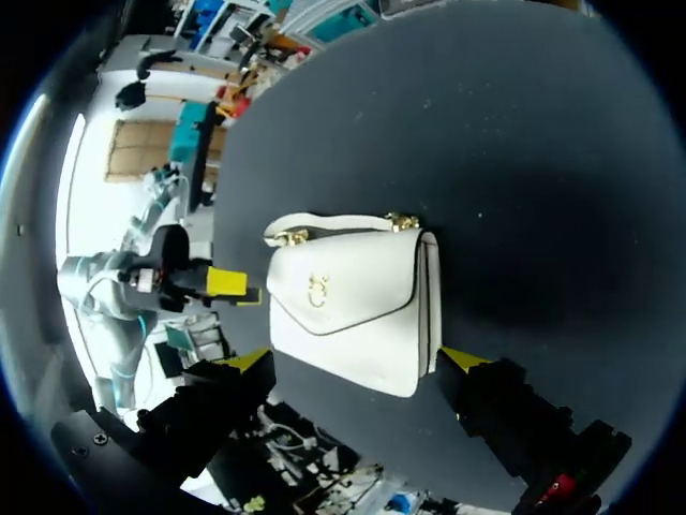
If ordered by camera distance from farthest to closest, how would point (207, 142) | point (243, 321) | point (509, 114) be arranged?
point (207, 142) → point (243, 321) → point (509, 114)

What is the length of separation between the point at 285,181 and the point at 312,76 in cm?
20.2

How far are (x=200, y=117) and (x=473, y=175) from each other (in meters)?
1.482

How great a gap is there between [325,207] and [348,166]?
6.0 centimetres

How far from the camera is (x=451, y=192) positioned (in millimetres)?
177

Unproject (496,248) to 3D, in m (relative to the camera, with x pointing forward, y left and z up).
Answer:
(0.157, -0.113, 0.015)

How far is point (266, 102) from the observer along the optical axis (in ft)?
1.260

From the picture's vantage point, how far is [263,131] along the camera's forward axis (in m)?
0.385

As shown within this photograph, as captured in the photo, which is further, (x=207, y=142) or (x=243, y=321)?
(x=207, y=142)

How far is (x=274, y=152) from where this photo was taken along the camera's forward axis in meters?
0.353

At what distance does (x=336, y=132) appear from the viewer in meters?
0.258

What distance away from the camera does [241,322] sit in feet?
1.645

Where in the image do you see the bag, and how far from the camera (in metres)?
(348, 306), 0.185 metres

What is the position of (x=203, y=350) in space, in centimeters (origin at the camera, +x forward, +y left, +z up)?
(196.3, 167.1, -91.2)

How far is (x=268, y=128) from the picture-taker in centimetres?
37.1

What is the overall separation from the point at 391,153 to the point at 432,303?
0.497 ft

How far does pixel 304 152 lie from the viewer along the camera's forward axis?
0.298m

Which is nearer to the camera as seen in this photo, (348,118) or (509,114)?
(509,114)
